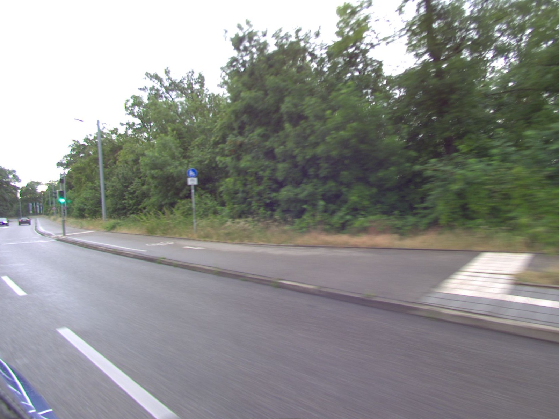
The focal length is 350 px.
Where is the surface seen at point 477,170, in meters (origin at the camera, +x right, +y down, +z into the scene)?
(5.78, -1.12, 9.95)

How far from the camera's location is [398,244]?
30.8 ft

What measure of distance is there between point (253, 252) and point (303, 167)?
21.8ft

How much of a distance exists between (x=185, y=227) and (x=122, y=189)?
55.9ft

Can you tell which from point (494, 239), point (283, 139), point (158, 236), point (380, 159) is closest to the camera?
point (494, 239)

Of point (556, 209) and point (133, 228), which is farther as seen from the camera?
point (133, 228)

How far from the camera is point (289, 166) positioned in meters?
13.7

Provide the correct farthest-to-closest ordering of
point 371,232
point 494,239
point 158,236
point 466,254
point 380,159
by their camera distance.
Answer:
point 158,236 → point 380,159 → point 371,232 → point 494,239 → point 466,254

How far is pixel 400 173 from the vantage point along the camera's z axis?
1275 cm

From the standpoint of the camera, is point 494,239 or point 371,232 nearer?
point 494,239

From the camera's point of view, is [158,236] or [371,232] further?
[158,236]

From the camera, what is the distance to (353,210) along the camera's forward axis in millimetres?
12617

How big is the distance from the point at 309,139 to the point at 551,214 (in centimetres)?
872

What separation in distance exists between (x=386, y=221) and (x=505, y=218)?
11.5 feet

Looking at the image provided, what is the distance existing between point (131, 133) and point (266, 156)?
52197mm

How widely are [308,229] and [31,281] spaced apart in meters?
7.94

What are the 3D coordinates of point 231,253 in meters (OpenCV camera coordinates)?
(-1.45, 1.28, 10.59)

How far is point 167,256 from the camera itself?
1087 centimetres

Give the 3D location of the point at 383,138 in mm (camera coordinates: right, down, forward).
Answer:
(4211, -2819, 14005)

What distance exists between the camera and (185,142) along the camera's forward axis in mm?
27076

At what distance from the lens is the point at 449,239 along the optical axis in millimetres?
8845

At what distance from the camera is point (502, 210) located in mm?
9043

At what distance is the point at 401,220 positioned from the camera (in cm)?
1185
